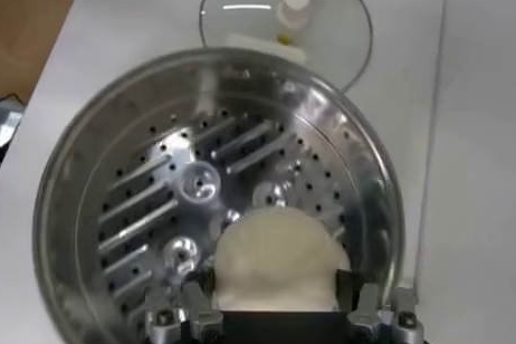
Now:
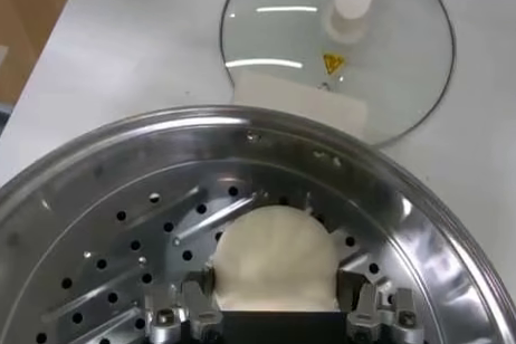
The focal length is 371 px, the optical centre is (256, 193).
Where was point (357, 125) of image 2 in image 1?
[299, 63]
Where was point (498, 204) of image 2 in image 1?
[405, 139]
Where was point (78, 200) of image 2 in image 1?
[127, 116]
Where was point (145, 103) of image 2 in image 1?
hidden
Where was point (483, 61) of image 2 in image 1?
[392, 40]
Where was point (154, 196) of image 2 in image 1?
[172, 116]
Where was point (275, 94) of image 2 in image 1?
[249, 45]
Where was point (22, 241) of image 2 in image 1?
[98, 136]
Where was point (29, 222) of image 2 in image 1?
[104, 122]
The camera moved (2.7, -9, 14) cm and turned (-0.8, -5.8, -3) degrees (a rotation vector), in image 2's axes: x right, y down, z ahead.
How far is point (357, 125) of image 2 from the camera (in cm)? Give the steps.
In image 1: (299, 63)
Lens distortion: small
With the camera's turn undone = (299, 63) rotated by (0.8, 5.8, 3) degrees = (345, 58)
Disparity in y = 58 - 125 = -67 px
Pixels from centre = 58 - 193 = -135 px
Depth = (focal length * move down - pixels from centre * move ahead) / disparity = (371 * (-9) - (-135) * 14) / (-67) = (-3339 - (-1890)) / (-67) = -1449 / (-67) = 21.6 cm
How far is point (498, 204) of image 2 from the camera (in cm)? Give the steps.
In image 1: (405, 139)
Lens distortion: small
With the camera's turn undone = (405, 139) rotated by (0.8, 5.8, 3) degrees = (454, 140)
Disparity in y = 140 - 204 = -64 px
Pixels from centre = 140 - 193 = -53 px
Depth = (focal length * move down - pixels from centre * move ahead) / disparity = (371 * (-9) - (-53) * 14) / (-64) = (-3339 - (-742)) / (-64) = -2597 / (-64) = 40.6 cm
